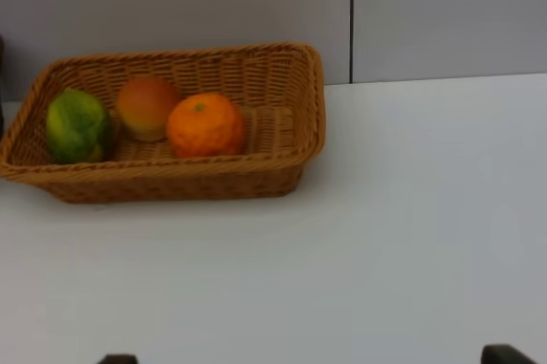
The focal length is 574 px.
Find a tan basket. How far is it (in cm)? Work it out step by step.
Location: (177, 176)
Opposite edges: (3, 138), (326, 116)
Span in the image = √((326 − 3)² + (138 − 116)²) = 324 px
Physical span ≈ 29.8 cm
Depth = focal length × physical span / span in the image = 574 × 29.8 / 324 = 52.8 cm
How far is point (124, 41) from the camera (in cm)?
64.1
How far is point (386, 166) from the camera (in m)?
0.574
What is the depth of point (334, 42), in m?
0.639
